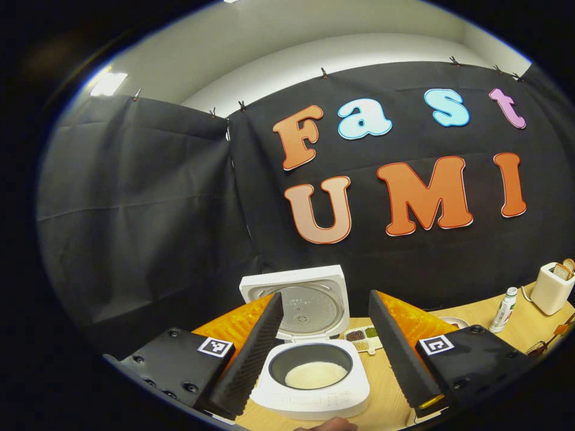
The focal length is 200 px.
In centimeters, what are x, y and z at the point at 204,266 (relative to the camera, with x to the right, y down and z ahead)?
(-38.2, 25.1, 78.1)

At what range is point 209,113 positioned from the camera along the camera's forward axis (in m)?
1.055

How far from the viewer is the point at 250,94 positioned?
3.720 ft

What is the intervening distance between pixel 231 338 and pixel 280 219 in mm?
917

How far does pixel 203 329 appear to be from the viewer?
0.090 meters

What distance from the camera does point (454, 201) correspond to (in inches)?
18.50

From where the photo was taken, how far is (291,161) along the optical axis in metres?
0.898

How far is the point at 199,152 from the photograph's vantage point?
0.943 metres

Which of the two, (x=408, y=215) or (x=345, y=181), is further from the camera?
(x=345, y=181)

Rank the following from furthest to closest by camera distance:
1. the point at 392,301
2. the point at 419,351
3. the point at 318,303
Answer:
the point at 318,303 > the point at 392,301 > the point at 419,351

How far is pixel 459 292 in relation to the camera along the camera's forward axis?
0.469 metres

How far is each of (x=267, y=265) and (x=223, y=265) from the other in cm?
29.7

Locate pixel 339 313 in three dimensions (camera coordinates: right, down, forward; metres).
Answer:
(0.112, 0.264, 0.383)

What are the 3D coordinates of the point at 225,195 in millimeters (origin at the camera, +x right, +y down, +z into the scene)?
(-347, -125, 1020)

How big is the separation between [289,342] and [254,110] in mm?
1329

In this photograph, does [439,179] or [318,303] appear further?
[439,179]

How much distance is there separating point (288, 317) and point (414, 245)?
1.716 ft

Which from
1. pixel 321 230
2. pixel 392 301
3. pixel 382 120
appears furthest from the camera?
pixel 321 230

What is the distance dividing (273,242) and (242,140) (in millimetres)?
732

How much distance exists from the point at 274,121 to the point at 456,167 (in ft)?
3.025

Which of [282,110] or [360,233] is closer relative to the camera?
[360,233]

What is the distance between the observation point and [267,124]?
0.983m

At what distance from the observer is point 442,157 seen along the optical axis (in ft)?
1.559
